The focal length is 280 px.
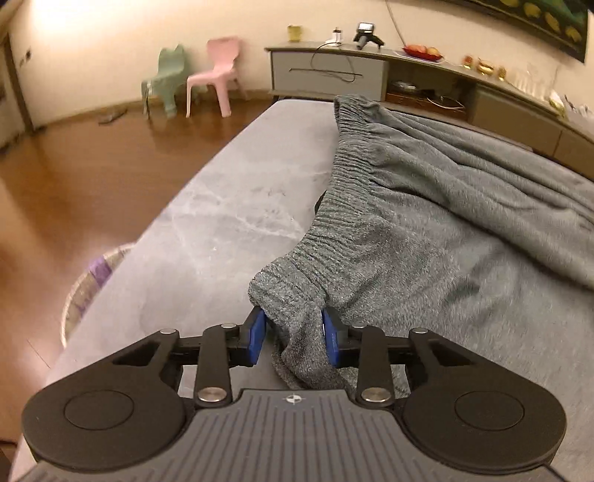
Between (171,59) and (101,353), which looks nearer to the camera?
(101,353)

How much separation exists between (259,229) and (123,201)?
119.6 centimetres

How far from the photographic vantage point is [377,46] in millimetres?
1261

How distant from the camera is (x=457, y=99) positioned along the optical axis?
1230mm

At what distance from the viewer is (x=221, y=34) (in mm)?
1495

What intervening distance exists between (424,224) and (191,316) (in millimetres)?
195

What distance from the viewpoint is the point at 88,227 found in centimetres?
101.1

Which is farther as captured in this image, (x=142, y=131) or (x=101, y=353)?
(x=142, y=131)

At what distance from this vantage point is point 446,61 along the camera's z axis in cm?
118.4

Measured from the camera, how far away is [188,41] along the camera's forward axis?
1.576m

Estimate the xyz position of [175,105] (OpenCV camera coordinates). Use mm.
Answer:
(-888, -1084, 1756)

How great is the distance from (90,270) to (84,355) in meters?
0.396

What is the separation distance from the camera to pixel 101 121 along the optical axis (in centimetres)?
202.2

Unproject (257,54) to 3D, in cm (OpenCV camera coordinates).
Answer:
(-24.9, -135.6, 157.3)

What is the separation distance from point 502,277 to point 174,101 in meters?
2.204

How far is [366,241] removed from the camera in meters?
0.185

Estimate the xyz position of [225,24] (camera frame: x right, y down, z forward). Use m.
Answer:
(-0.471, -1.585, 1.430)

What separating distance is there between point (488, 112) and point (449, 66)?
324 mm

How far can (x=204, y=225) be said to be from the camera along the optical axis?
0.233m

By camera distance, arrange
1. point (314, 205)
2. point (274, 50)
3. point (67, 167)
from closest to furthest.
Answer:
point (314, 205), point (274, 50), point (67, 167)

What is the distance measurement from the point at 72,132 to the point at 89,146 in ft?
3.010

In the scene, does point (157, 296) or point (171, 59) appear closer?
point (157, 296)

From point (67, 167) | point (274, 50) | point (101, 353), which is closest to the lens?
point (101, 353)
